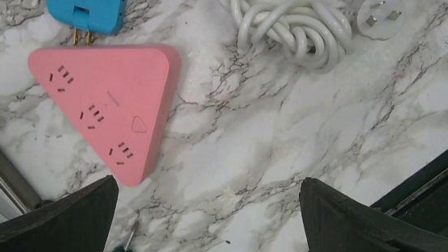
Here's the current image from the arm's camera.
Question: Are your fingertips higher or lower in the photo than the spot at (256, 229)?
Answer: The fingertips are higher in the photo.

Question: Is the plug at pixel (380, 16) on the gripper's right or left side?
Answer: Easy: right.

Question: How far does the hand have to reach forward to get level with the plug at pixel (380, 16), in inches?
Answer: Approximately 6.8 inches.

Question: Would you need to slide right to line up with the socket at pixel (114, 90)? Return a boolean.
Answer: false

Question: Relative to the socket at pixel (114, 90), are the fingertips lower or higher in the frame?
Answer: The fingertips are lower in the frame.

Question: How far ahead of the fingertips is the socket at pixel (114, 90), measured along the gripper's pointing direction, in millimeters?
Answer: The socket at pixel (114, 90) is 129 millimeters ahead.

